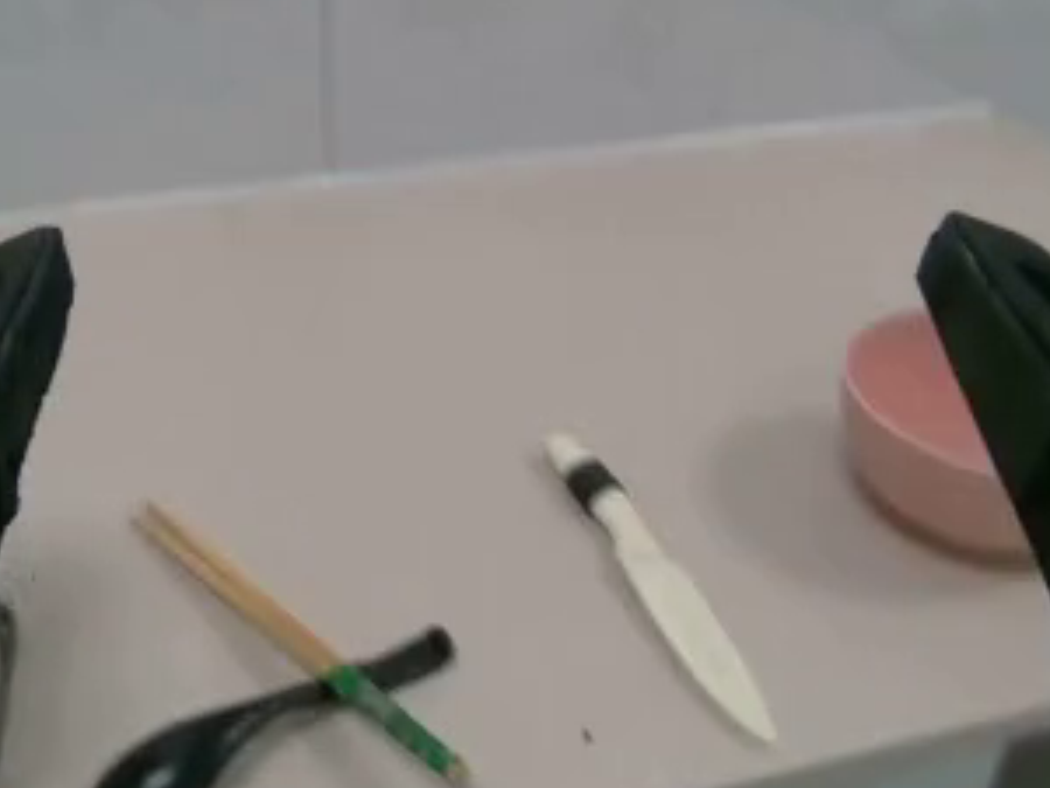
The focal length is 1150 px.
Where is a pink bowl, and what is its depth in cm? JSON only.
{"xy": [922, 460], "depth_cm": 51.6}
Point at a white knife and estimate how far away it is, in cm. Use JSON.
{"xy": [673, 597], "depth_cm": 52.1}
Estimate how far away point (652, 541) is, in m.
0.55
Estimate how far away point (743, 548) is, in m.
0.56
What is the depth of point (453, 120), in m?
0.94
